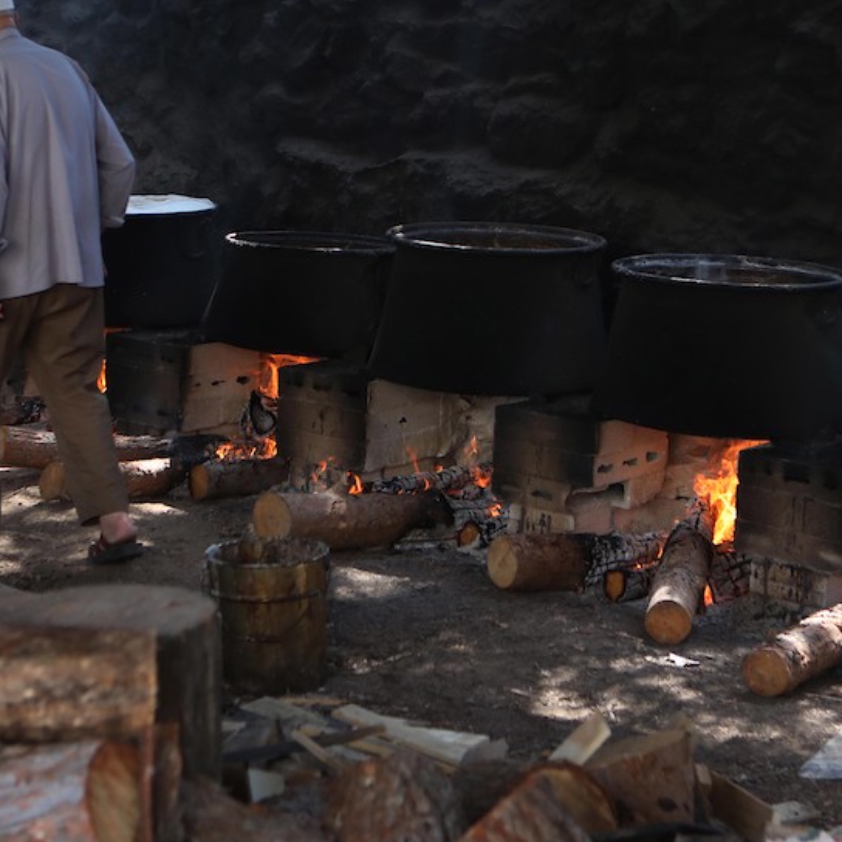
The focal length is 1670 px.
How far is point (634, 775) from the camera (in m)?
3.141
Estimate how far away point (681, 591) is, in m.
4.941
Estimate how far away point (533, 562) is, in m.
5.266
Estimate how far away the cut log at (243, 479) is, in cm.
639.8
